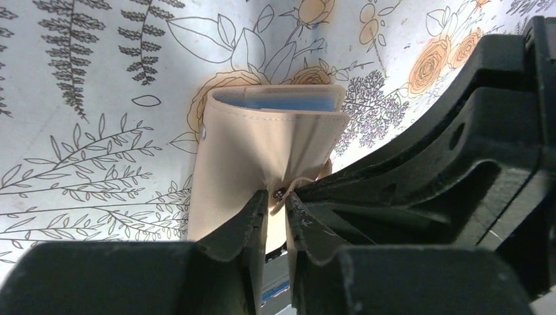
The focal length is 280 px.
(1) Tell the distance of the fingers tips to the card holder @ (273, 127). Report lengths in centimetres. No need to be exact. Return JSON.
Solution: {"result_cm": 5}
